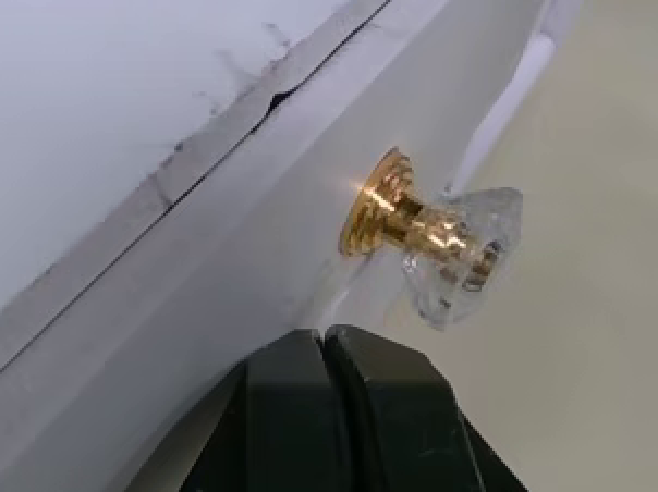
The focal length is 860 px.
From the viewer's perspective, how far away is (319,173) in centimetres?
8.0

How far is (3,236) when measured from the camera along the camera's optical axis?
0.059 metres

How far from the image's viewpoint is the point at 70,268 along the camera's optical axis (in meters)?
0.060

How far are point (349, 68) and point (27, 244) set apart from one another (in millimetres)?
35

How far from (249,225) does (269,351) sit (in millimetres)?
21

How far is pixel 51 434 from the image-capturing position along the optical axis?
0.060m

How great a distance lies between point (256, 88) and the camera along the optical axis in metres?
0.072

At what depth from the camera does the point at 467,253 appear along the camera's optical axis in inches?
3.74

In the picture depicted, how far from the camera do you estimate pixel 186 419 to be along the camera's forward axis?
8.0 cm

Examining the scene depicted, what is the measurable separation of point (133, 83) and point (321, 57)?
1.8 centimetres

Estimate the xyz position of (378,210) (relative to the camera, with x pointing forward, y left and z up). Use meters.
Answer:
(0.098, -0.005, 0.004)

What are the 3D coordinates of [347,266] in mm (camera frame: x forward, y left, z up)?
(106, -2, -3)

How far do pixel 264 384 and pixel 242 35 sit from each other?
1.20 inches

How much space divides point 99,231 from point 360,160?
0.118ft

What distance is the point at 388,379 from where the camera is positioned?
0.076 meters

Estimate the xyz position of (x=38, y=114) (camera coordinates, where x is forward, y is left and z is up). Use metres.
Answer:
(0.065, 0.023, 0.010)

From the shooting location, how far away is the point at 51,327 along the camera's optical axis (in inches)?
2.34

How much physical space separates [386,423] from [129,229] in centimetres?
2.6
